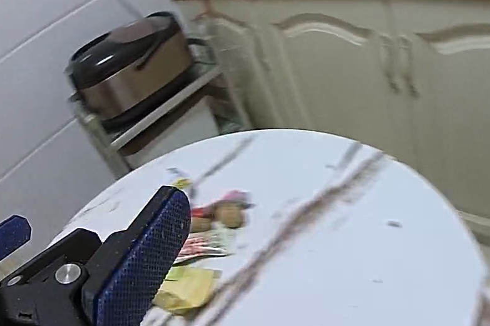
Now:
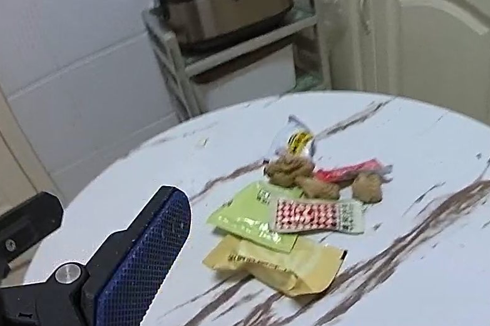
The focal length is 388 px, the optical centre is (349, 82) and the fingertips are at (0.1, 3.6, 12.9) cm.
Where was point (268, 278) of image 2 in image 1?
[162, 303]
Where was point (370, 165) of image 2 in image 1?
[230, 196]
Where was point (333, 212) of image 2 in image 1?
[205, 241]
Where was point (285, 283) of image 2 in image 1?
[170, 304]
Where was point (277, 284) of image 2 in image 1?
[168, 306]
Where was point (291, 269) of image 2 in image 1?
[178, 293]
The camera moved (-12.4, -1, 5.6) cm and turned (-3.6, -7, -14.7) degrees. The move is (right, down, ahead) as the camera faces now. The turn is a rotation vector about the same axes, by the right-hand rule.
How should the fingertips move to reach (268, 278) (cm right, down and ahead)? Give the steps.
Match in image 1: (162, 303)
Lens distortion: too large to triangulate
Depth ≈ 27.3 cm
Right of the camera ≈ -6.4 cm
Down from the camera ≈ 15.5 cm
From the fingertips = (right, down, depth) − fingertips = (-6.4, 15.5, 27.3) − (0.1, 3.6, 12.9) = (-6.5, 11.9, 14.4) cm
Would the fingertips close on that exact spot? no
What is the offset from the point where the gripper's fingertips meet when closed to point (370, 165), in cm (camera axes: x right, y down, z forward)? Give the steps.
Match in image 1: (230, 196)
Lens distortion: too large to triangulate
Depth ≈ 36.8 cm
Right of the camera ≈ 2.0 cm
Down from the camera ≈ 8.1 cm
From the fingertips = (right, down, depth) − fingertips = (2.0, 8.1, 36.8) − (0.1, 3.6, 12.9) = (1.9, 4.5, 23.9) cm
Would the fingertips close on that exact spot? no
